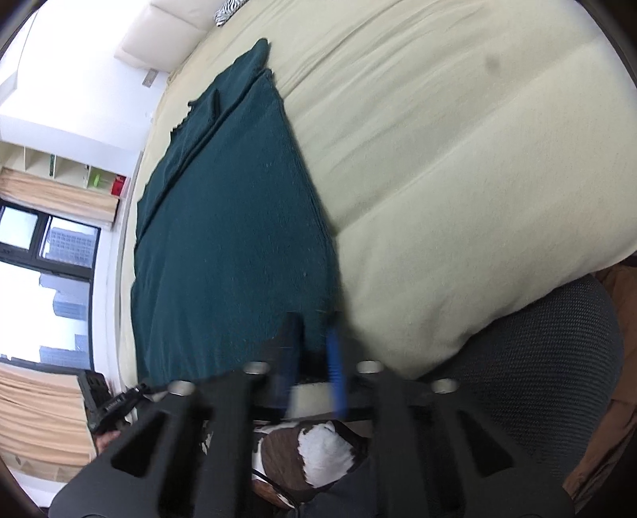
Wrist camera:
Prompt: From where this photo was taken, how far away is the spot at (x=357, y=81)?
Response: 183 millimetres

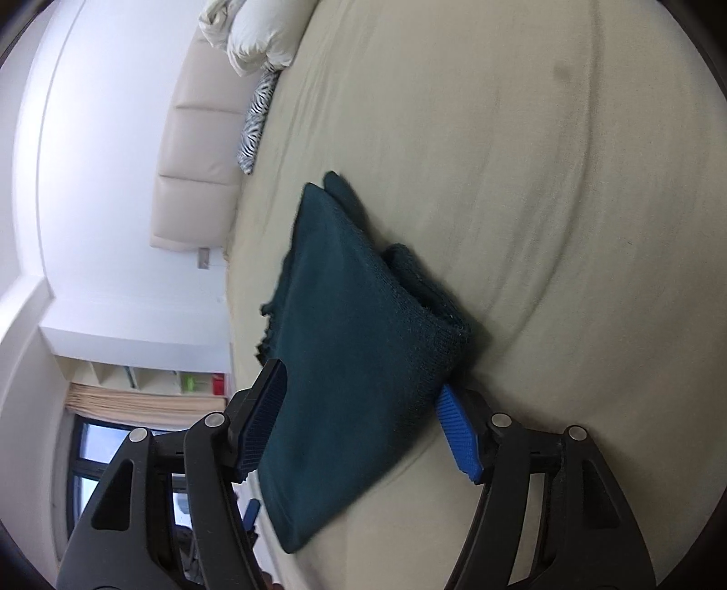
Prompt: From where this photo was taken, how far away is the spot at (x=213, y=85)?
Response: 987 millimetres

